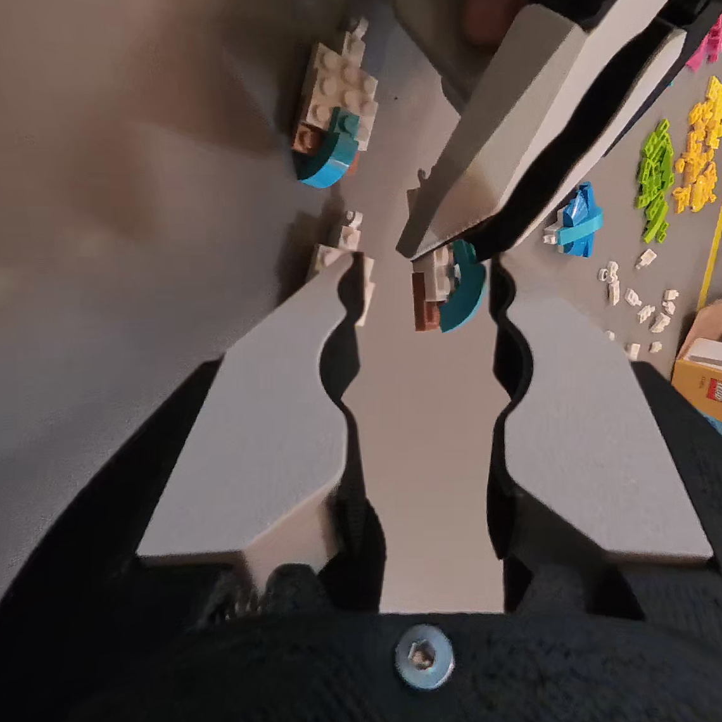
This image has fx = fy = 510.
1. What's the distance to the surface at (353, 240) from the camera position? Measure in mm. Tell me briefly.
Approximately 172 millimetres.
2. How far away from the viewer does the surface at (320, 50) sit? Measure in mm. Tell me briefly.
Maybe 144 millimetres.
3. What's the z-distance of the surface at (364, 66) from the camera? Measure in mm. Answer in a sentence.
The camera is 163 millimetres from the surface at (364, 66).
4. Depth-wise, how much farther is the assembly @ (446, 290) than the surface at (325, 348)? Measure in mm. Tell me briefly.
34 millimetres, approximately.
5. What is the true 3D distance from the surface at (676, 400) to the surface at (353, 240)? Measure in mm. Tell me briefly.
Looks like 118 millimetres.
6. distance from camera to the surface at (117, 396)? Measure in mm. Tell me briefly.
About 151 millimetres.
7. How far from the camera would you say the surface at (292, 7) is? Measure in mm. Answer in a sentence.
Its depth is about 143 millimetres.
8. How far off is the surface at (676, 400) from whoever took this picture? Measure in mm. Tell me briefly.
Approximately 80 millimetres.
